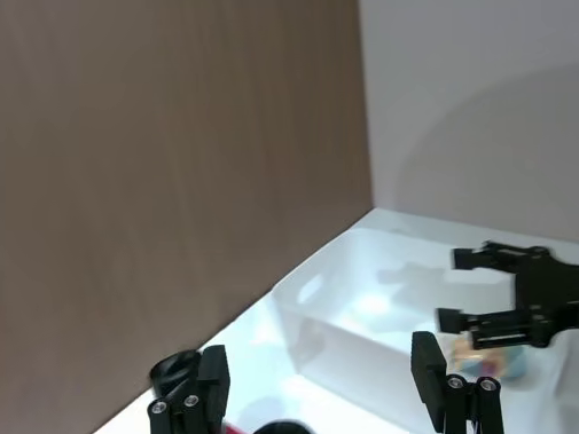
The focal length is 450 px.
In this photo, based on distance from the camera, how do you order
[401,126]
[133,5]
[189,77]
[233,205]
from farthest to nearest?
[401,126] > [233,205] > [189,77] > [133,5]

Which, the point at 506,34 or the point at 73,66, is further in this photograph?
the point at 506,34

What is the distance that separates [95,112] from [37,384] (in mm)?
287

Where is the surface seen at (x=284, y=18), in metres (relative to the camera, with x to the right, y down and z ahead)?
(-0.007, -0.292, 0.655)

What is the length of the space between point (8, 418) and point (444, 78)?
0.756 metres

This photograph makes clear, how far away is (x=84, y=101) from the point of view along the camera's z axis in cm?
45.7

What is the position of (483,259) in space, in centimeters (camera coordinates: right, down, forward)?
(16.3, 3.6, 37.7)

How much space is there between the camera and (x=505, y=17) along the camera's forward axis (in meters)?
0.654

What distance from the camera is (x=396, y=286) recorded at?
2.117 feet

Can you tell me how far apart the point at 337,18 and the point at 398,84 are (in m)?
0.160

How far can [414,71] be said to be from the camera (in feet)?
2.559

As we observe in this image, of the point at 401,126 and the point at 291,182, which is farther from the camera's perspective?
the point at 401,126

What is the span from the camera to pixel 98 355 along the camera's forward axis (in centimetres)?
52.3

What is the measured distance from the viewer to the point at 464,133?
30.42 inches

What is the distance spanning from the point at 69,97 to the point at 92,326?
0.249m

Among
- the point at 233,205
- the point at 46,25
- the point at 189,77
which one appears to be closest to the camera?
the point at 46,25

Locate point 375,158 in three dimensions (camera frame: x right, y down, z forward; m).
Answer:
(0.175, -0.119, 0.916)

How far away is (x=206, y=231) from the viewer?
24.40 inches

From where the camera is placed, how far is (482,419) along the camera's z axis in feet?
0.481

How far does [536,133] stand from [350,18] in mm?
365

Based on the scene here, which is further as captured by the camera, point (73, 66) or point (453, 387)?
point (73, 66)

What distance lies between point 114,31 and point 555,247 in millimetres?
726

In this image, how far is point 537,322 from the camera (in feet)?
0.969
